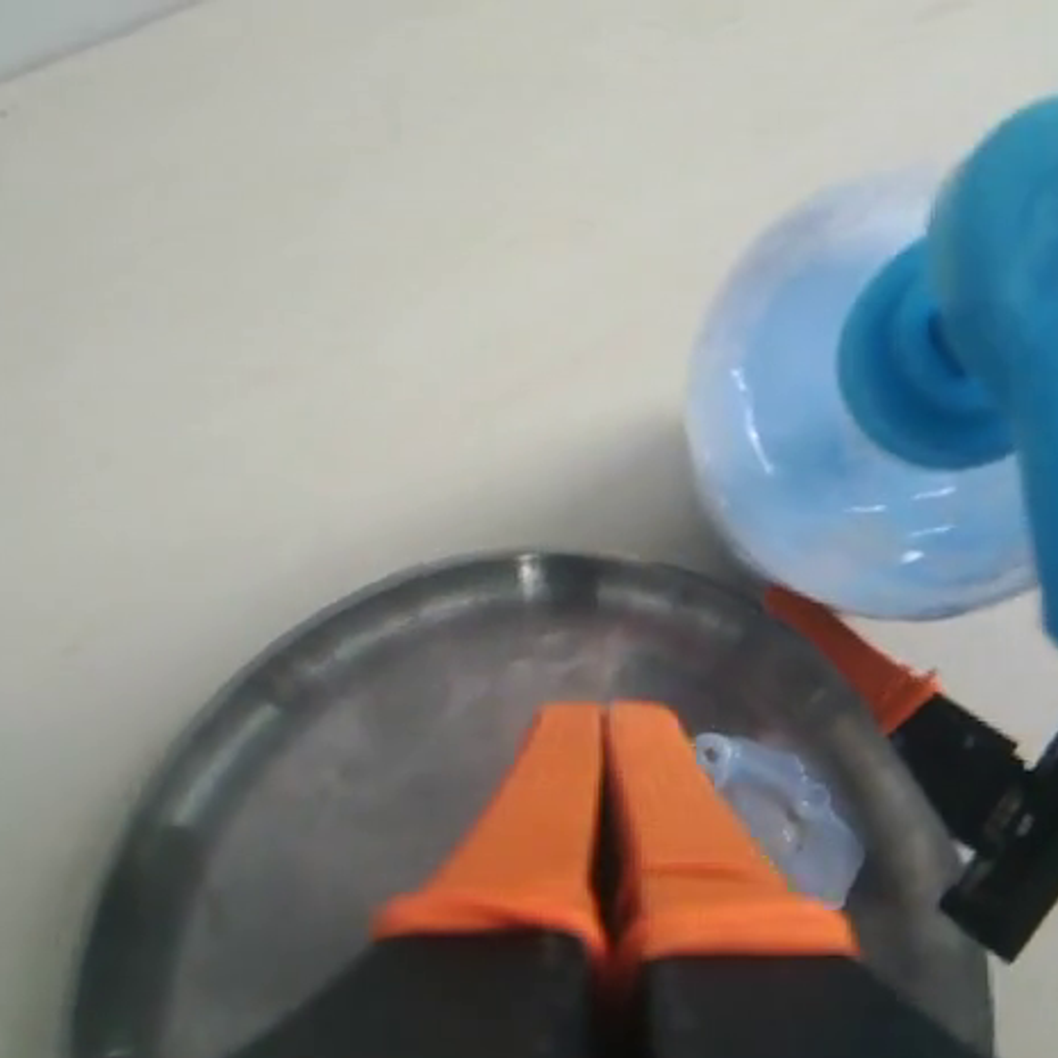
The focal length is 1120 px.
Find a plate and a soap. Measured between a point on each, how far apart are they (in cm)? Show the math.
Plate: pixel (331, 777), depth: about 35.4 cm
Soap: pixel (788, 811), depth: about 35.8 cm
Gap across the image: about 14.5 cm
Depth gap = 35.8 - 35.4 = 0.4 cm
Straight-line distance = sqrt(gap across the image^2 + depth gap^2) = sqrt(14.5^2 + 0.4^2) = 14.5 cm
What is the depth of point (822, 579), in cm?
20.4
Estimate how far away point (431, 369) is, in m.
0.410
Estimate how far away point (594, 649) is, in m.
0.370
